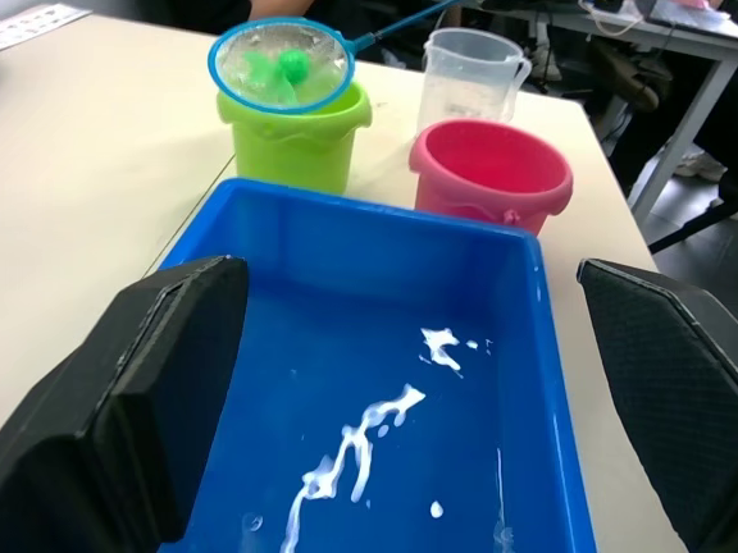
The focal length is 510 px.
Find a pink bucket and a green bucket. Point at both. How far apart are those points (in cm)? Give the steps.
Pink bucket: at (456, 150), depth: about 41.1 cm
Green bucket: at (303, 150), depth: about 36.3 cm
Offset in the image plane: about 11.6 cm
Depth offset = 41.1 - 36.3 = 4.8 cm
Total distance = sqrt(offset in the image plane^2 + depth offset^2) = sqrt(11.6^2 + 4.8^2) = 12.6 cm
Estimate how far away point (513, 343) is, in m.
0.275
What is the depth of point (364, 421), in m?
0.259
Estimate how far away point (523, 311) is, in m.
0.267
